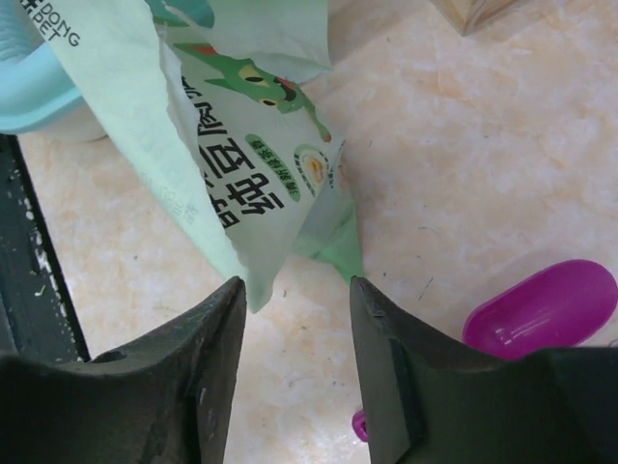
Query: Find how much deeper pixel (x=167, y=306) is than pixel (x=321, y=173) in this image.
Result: 13.3 centimetres
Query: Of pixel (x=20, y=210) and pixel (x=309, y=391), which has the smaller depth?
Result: pixel (x=309, y=391)
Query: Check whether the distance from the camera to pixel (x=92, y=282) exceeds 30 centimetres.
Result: yes
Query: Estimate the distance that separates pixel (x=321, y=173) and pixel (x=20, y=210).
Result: 39.6 centimetres
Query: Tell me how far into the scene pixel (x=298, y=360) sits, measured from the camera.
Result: 35.2 centimetres
